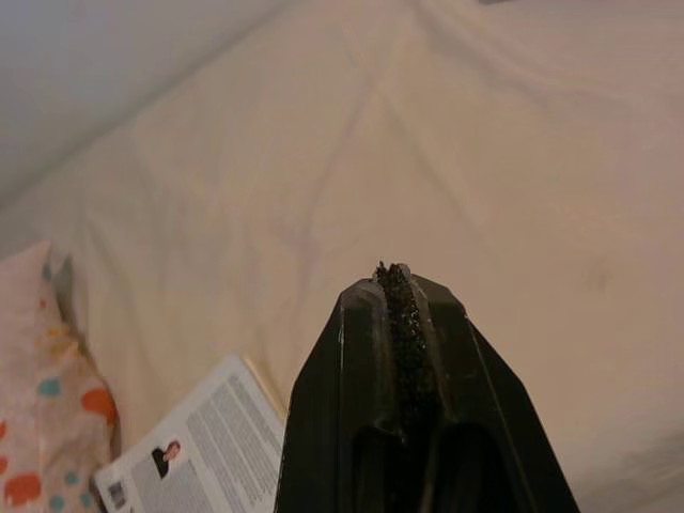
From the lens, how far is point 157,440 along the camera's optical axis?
1.447ft

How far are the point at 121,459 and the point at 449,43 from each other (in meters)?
0.604

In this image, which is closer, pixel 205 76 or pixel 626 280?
pixel 626 280

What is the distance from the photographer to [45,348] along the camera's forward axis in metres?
0.523

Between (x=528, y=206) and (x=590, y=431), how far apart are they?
0.614ft

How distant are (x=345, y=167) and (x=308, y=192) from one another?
0.056 meters

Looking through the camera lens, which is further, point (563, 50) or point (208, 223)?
point (208, 223)

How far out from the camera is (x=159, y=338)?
0.540 m

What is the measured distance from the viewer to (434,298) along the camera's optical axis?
8.0 cm

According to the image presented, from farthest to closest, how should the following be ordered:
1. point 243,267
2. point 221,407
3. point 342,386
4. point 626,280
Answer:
1. point 243,267
2. point 221,407
3. point 626,280
4. point 342,386

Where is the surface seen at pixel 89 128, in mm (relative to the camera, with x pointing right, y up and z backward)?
(-519, 254, -889)

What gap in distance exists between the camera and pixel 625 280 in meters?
0.323

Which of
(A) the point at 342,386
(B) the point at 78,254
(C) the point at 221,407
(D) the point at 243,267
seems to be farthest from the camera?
(B) the point at 78,254

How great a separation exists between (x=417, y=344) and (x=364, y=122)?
0.515 meters

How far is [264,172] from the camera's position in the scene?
599 mm

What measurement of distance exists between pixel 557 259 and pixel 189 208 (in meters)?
0.496

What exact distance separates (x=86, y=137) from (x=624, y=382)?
0.994 m

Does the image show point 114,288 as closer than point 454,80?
No

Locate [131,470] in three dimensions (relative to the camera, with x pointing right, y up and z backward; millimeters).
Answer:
(-213, -219, -439)

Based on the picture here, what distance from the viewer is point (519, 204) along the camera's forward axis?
15.54 inches

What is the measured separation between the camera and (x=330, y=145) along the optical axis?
562 millimetres

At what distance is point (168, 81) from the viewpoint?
873 millimetres

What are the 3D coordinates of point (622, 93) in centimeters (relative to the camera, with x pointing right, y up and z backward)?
(25.2, 14.4, -39.5)
